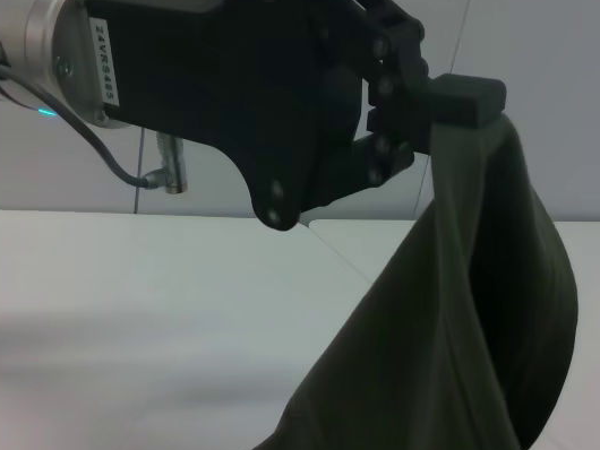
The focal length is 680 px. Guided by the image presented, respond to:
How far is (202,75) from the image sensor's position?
0.256 meters

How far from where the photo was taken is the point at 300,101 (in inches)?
9.38

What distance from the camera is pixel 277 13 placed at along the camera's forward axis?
0.224 m

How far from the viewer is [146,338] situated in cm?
53.5

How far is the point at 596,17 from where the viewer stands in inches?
37.57

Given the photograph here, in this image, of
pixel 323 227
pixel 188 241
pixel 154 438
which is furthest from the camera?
pixel 323 227

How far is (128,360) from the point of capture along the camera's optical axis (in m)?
0.501

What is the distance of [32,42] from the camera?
0.891 feet

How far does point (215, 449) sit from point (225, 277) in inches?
10.36

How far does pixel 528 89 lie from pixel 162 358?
67.8 cm

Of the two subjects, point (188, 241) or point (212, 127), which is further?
point (188, 241)

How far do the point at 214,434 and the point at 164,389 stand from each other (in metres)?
0.059

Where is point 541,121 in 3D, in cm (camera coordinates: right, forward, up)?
(34.5, 99.2, 14.8)

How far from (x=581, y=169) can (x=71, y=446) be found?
0.888 metres

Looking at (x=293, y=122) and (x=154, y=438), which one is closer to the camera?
(x=293, y=122)

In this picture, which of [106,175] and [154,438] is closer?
[154,438]

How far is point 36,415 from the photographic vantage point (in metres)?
0.425

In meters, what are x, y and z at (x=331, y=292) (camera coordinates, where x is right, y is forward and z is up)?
(0.031, 0.678, -0.067)

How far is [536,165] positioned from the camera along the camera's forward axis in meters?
1.022

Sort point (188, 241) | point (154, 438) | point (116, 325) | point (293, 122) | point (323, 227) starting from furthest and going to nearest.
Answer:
point (323, 227), point (188, 241), point (116, 325), point (154, 438), point (293, 122)

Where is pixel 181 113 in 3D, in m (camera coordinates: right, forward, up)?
(-0.047, 0.273, 0.044)

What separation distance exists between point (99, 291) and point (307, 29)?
16.94 inches

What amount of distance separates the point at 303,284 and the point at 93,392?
27.4 cm
